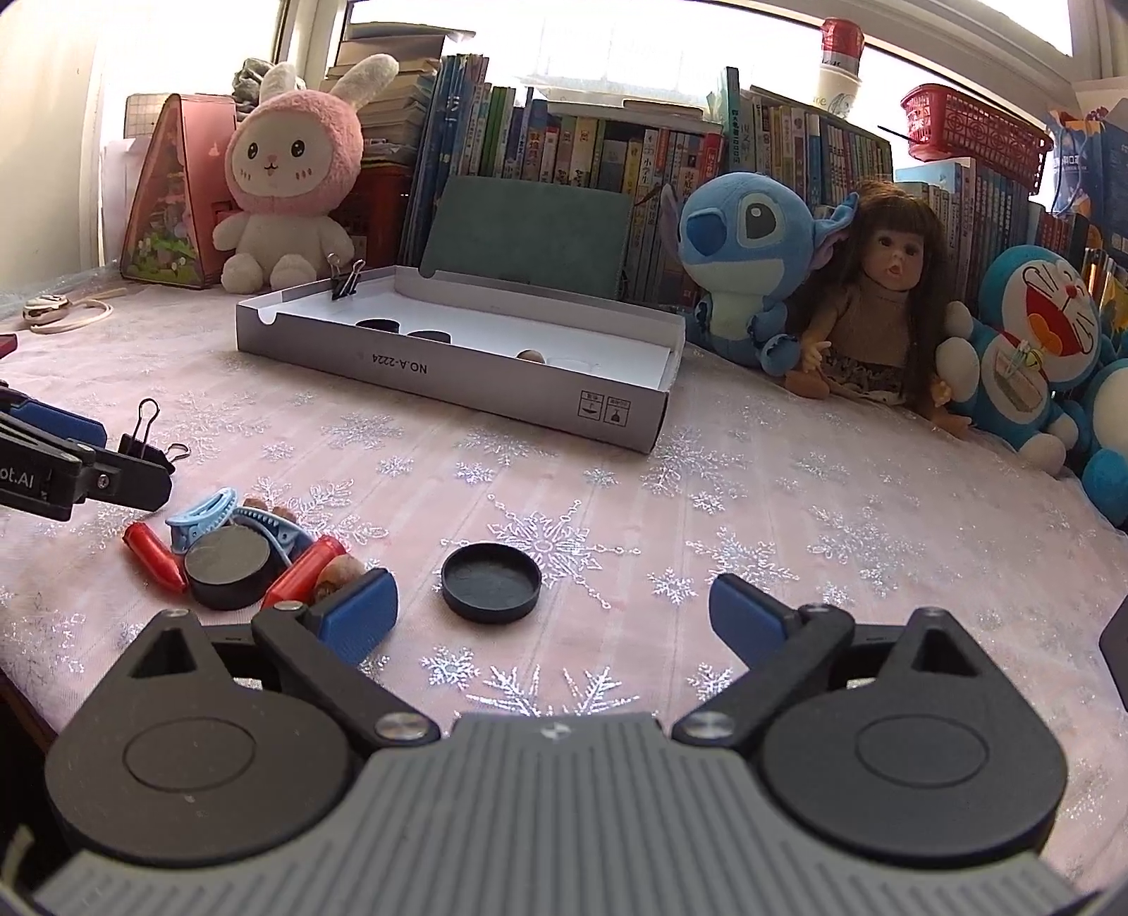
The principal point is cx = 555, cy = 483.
Operator: Where in 3D space is the doll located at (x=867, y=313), relative to the camera? Use the camera axes x right, y up, z backward and give the answer in centimeters.
Robot: 30.0, 13.1, -43.5
Operator: If the camera's axes are x right, y up, z backward, what are the coordinates of the black disc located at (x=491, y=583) relative to the camera, in centimeters?
Robot: -2.2, -4.5, -17.3
